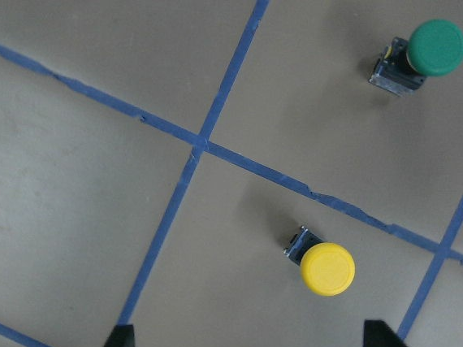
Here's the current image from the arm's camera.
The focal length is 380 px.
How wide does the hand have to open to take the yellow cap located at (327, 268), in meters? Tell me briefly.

The real width of the yellow cap located at (327, 268) is roughly 0.039 m.

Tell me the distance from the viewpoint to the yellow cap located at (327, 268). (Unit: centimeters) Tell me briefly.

The distance from the camera to the yellow cap located at (327, 268) is 27.7 cm.

